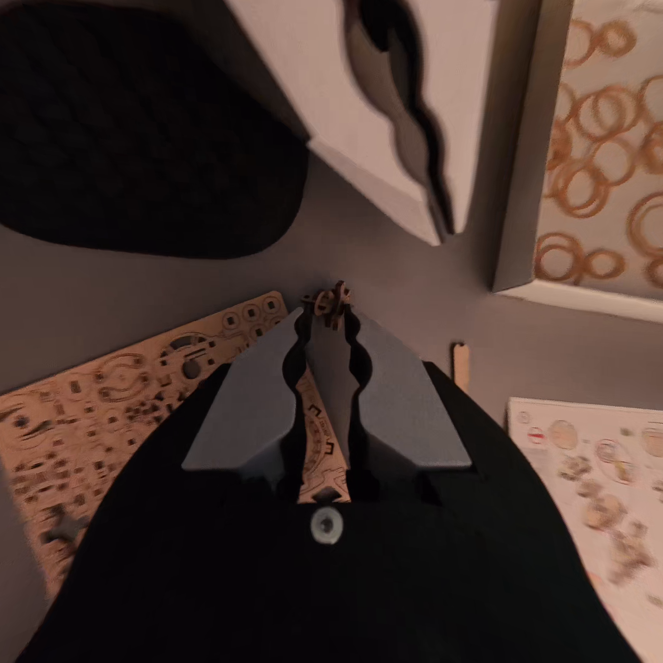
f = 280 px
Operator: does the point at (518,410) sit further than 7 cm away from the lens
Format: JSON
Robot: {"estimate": true}
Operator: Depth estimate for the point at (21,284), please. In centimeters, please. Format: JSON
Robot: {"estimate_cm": 16.1}
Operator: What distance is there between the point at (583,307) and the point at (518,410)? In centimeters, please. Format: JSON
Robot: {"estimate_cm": 6.8}
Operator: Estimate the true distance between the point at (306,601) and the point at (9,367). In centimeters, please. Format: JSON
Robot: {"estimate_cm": 21.9}
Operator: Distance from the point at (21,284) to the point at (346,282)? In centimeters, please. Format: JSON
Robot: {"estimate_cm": 18.8}
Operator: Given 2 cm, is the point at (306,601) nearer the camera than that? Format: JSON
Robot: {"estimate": false}
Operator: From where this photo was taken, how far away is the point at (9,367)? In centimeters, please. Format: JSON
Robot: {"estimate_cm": 16.1}
